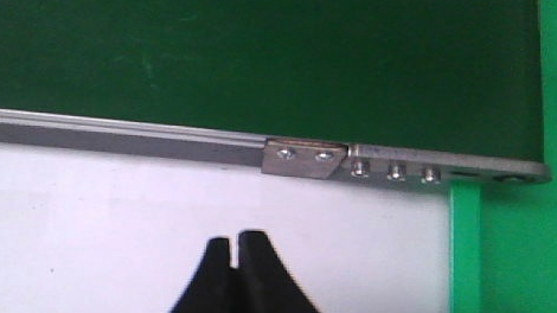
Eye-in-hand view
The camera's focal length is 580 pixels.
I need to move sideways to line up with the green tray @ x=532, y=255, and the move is 5.6 in right.
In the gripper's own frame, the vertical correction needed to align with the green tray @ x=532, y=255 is 3.6 in down.
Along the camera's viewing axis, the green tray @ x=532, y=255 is 11.3 in out.
